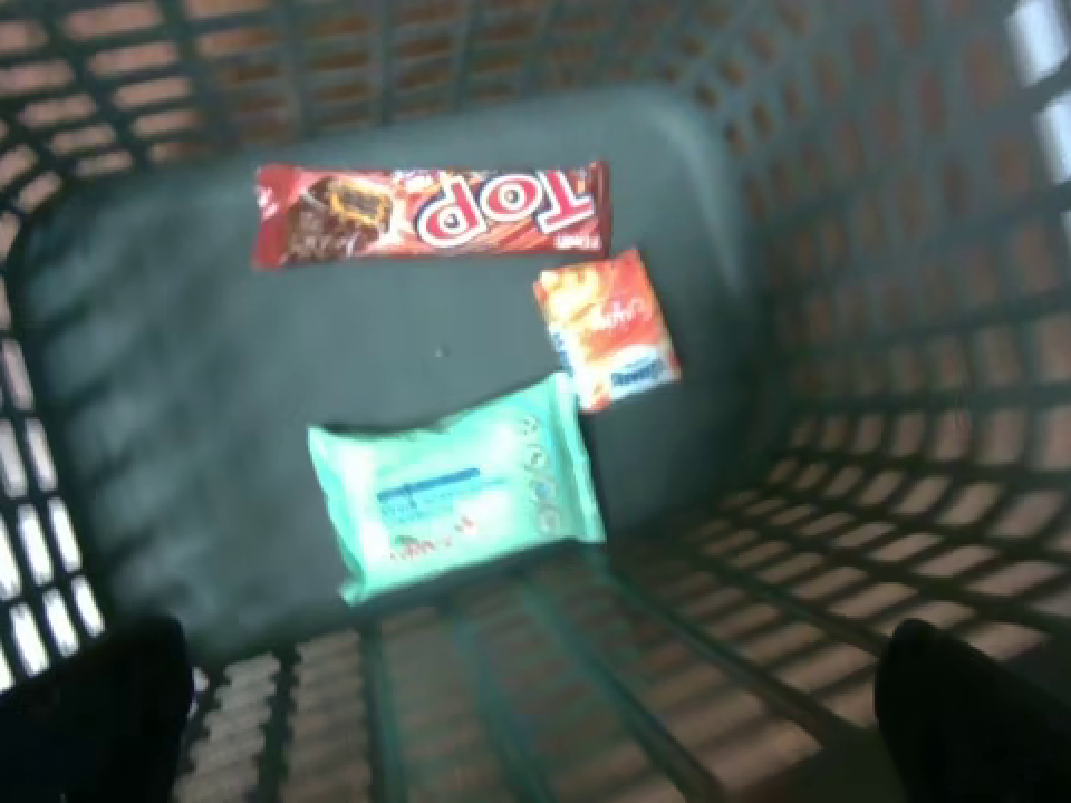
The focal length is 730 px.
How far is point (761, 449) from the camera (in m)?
0.392
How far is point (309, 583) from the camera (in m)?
0.349
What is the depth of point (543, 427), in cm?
35.5
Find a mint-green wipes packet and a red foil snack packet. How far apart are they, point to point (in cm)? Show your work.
Mint-green wipes packet: at (458, 491), depth ≈ 34.1 cm
Red foil snack packet: at (338, 213), depth ≈ 34.9 cm
Offset across the image ≈ 14.6 cm
Depth offset = 34.9 − 34.1 = 0.8 cm
Straight-line distance = √(offset across the image² + depth offset²) = √(14.6² + 0.8²) = 14.6 cm
